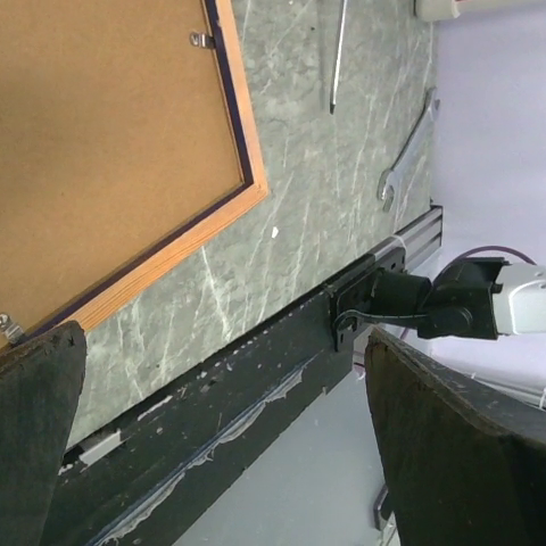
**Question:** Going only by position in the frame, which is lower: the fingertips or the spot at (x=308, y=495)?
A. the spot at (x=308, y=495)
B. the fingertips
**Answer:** A. the spot at (x=308, y=495)

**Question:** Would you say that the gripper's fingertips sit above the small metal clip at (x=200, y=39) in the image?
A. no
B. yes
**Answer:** A. no

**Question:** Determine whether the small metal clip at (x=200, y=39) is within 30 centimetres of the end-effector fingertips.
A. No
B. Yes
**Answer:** B. Yes

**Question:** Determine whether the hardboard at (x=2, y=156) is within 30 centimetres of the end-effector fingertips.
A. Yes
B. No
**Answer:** A. Yes

